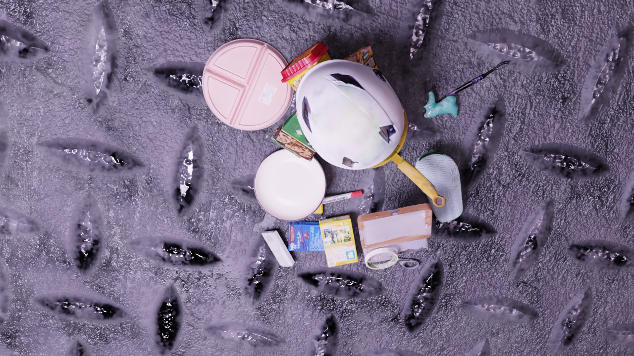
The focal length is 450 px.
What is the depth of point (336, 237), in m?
1.246
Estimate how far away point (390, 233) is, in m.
1.111
